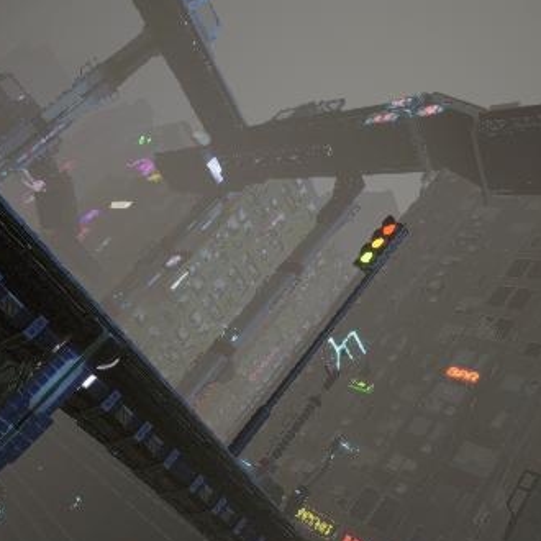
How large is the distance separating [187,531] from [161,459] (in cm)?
1074

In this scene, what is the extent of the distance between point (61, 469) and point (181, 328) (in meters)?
41.9

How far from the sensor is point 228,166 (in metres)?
57.1

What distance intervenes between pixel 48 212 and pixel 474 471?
51182 mm

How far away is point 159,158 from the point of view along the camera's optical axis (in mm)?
67063

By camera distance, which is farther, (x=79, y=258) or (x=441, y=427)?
(x=79, y=258)

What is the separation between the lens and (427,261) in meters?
47.4

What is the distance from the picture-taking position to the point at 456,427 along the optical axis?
32017mm

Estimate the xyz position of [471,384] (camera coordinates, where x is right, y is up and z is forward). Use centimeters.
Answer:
(1274, -746, 3337)

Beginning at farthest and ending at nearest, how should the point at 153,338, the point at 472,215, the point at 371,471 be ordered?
the point at 153,338 > the point at 472,215 > the point at 371,471

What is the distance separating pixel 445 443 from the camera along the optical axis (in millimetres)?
31292

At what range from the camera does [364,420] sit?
35.7 m

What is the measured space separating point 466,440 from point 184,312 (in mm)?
45944

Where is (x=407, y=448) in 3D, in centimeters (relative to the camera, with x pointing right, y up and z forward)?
(851, -1121, 3179)

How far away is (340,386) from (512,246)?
61.0 ft

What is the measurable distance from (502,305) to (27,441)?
34.5 metres

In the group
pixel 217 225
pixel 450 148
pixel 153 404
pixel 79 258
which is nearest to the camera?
pixel 153 404

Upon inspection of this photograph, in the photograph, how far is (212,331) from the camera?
7514cm

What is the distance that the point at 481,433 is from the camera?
31725 mm

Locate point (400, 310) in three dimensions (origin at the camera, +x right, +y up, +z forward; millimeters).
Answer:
(10147, -3455, 41768)

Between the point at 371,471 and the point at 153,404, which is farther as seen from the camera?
the point at 371,471

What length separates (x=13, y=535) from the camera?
2677cm
